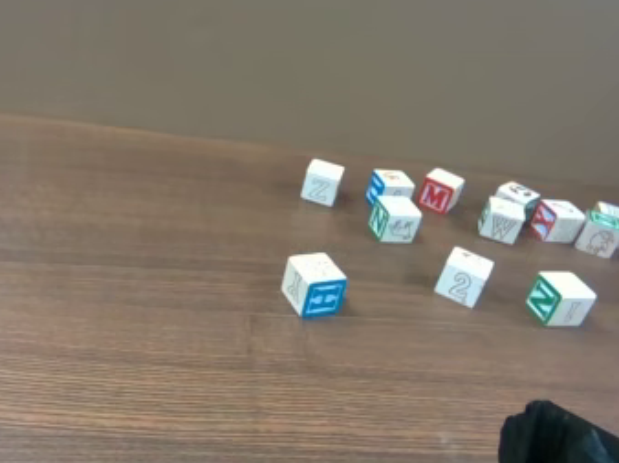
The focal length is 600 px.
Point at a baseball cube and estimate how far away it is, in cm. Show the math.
Position in the image: (315, 279)
Edges: (282, 285), (347, 285)
Apparent span = 347 - 282 = 65 px
Real span ≈ 4.3 cm
Depth = focal length × real span / apparent span = 600 × 4.3 / 65 = 39.7 cm
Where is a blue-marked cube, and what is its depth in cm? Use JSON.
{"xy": [392, 183], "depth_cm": 53.8}
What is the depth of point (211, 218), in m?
0.489
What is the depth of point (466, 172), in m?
0.663
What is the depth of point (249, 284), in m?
0.421
